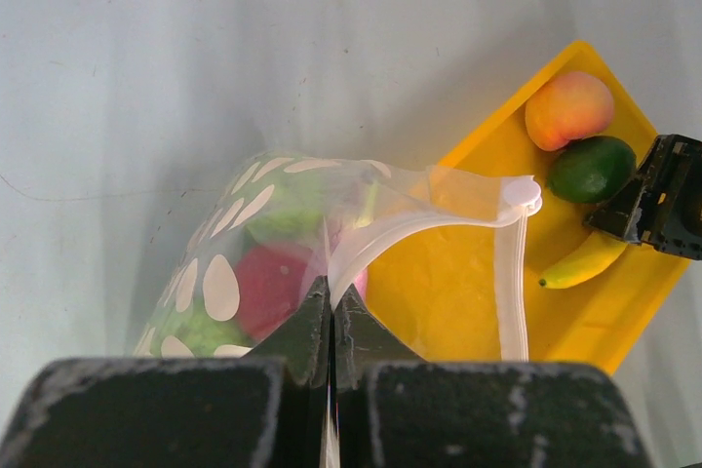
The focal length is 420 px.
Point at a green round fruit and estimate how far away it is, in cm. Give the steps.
Pixel: (593, 168)
Opposite edges: (568, 146), (615, 193)
Size in pixels = √((615 − 568)² + (193 − 146)²) = 66 px
True size ≈ 6.4 cm
Depth = focal length × true size / size in pixels = 420 × 6.4 / 66 = 40.7 cm
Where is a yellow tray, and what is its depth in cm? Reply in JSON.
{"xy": [587, 319], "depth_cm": 43.0}
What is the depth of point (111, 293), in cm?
32.5
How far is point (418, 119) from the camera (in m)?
0.431
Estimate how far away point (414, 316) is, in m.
0.389
